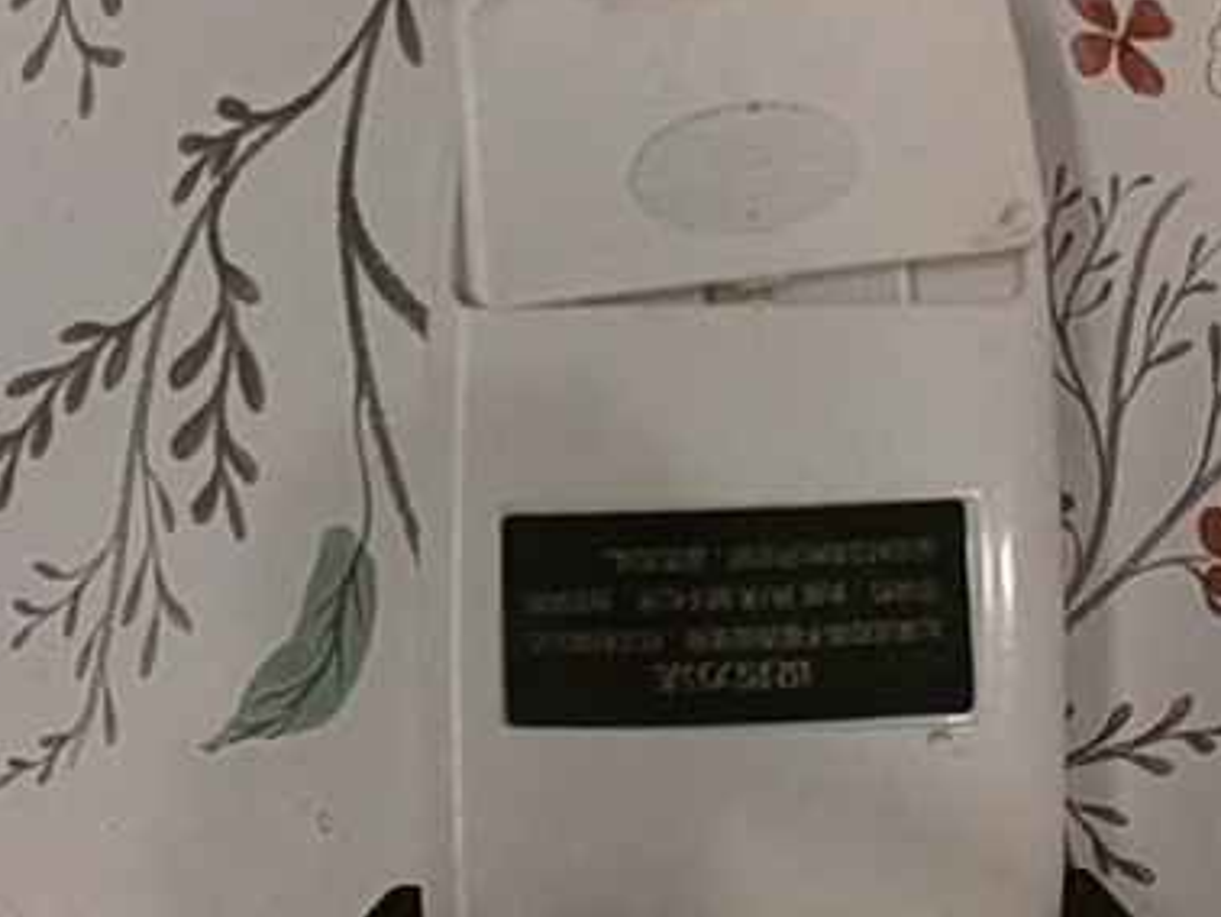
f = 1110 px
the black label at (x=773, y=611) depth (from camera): 0.08m
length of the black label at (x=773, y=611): 0.04m
